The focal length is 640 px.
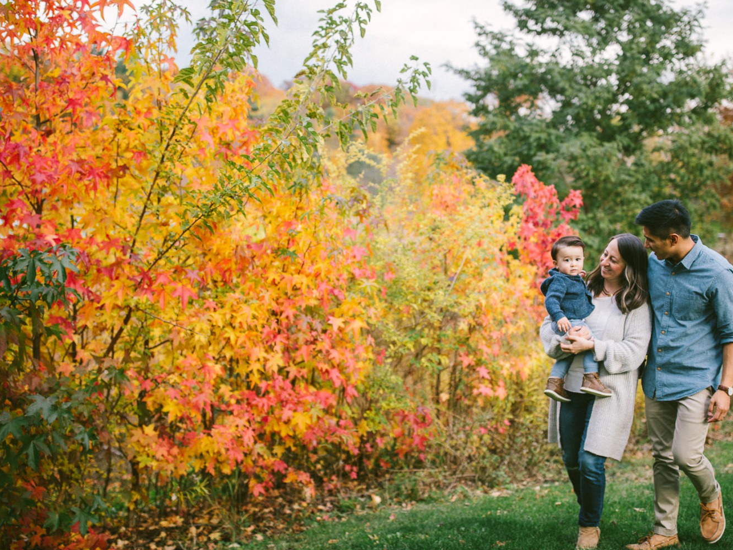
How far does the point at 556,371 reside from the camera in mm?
2978

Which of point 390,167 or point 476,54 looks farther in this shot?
point 476,54

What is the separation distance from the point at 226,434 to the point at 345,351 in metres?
0.86

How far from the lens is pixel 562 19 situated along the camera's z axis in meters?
9.62

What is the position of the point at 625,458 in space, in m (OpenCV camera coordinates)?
(2.07, 1.47, 5.01)

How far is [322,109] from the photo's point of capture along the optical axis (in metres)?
3.22

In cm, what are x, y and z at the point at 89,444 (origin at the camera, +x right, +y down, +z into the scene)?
(-124, 76, 295)

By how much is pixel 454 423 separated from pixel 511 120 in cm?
649

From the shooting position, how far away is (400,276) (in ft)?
15.4

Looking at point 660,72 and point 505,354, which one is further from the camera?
point 660,72

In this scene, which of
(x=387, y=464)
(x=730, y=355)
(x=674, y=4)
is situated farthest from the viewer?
(x=674, y=4)

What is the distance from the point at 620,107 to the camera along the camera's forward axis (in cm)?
993

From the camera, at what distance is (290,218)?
3.63 metres

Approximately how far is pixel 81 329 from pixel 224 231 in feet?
2.77

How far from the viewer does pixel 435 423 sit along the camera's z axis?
15.9 feet

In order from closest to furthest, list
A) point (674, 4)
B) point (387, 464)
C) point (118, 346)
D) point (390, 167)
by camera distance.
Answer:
1. point (118, 346)
2. point (387, 464)
3. point (390, 167)
4. point (674, 4)

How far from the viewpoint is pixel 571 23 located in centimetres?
955

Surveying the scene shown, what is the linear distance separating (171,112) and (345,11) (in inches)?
39.0

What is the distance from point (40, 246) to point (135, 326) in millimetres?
721

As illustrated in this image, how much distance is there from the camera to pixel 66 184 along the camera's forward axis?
3125 mm

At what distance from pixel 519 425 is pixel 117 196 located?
3531 millimetres

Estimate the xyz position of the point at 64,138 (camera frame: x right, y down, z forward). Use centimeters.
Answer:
(-146, -67, 319)
